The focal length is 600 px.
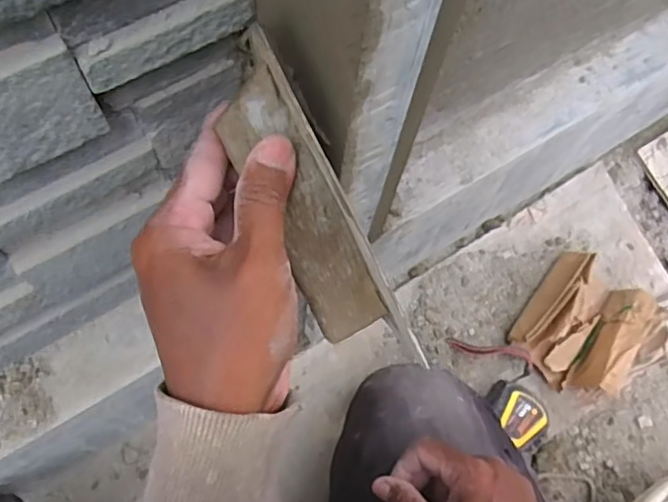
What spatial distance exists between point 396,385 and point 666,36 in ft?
1.383

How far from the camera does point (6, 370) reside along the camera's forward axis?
1.411ft

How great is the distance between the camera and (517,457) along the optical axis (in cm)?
52.5

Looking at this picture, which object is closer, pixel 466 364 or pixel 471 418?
pixel 471 418

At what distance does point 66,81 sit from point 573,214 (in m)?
0.614

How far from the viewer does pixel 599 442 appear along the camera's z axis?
2.277 ft

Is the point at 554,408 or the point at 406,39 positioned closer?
the point at 406,39

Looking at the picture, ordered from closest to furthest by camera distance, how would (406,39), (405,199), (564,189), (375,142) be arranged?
1. (406,39)
2. (375,142)
3. (405,199)
4. (564,189)

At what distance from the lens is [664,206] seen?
76.6cm

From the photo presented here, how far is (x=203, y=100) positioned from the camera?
0.317m

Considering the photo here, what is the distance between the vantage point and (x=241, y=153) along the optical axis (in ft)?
0.851

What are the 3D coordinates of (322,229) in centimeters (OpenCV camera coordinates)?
(-0.5, -1.0, 27.3)

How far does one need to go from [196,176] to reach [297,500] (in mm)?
461

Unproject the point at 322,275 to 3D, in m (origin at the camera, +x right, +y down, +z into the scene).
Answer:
(-0.006, 0.011, 0.277)

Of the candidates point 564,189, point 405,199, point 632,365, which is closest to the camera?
point 405,199

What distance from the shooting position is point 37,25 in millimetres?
226

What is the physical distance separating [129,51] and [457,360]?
51.5 cm

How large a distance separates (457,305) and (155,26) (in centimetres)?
49.2

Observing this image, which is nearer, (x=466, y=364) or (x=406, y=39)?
(x=406, y=39)

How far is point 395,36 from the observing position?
0.212 m

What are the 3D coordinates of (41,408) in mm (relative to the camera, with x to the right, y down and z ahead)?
(-212, 114, 425)

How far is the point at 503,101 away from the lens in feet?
1.810

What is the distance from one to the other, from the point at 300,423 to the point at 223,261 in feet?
1.389
